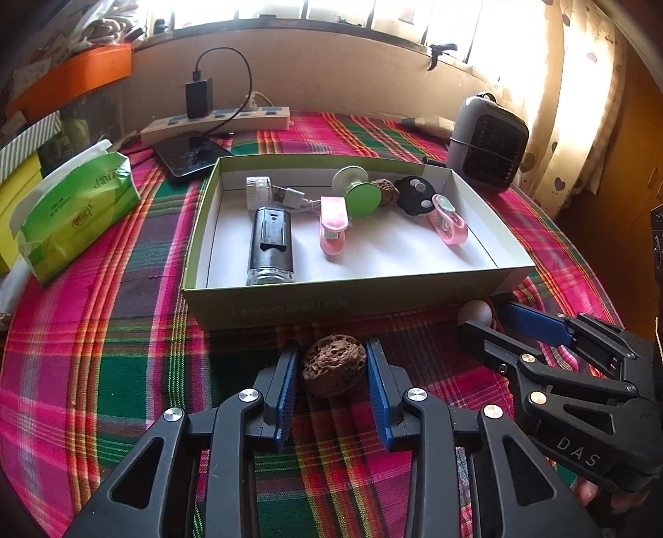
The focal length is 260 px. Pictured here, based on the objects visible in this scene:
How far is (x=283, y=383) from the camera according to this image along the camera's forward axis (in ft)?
0.285

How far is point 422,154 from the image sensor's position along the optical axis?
0.366 m

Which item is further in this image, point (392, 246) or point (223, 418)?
point (392, 246)

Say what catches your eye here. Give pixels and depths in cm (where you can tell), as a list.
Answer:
- tissue pack (79, 215)
- green disc (363, 199): 19.5 cm
- grey heater (489, 145): 25.3 cm
- green cardboard box (290, 306): 12.2 cm
- brown wrinkled walnut (334, 366): 9.9 cm
- power strip (216, 122): 30.4 cm

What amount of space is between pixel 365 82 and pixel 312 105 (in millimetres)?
130

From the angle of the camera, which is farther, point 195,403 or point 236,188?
point 236,188

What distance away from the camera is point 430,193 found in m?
0.217

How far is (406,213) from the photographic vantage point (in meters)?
0.219

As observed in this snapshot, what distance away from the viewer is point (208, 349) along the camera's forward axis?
0.396 feet

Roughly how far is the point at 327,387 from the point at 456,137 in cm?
33.1

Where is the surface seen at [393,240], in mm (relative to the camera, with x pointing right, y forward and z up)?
(49, 196, 32)

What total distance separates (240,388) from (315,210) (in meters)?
0.145

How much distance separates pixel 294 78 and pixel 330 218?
0.455 meters

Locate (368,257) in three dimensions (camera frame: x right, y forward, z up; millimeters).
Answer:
(26, 180, 17)

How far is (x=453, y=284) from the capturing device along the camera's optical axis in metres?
0.142

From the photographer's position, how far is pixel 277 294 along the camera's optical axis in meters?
0.112

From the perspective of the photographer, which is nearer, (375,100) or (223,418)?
(223,418)

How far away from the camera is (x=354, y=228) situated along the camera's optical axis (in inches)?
7.80
